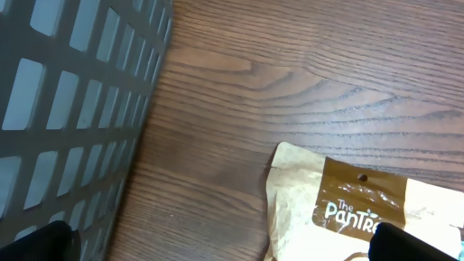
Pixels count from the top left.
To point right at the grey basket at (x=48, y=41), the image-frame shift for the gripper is up.
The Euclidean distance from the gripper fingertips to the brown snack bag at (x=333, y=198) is 178 millimeters.
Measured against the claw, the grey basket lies left.
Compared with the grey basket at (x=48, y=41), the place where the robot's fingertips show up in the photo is lower.
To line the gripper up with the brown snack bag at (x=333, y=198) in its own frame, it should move 99 millimeters right and 81 millimeters down.
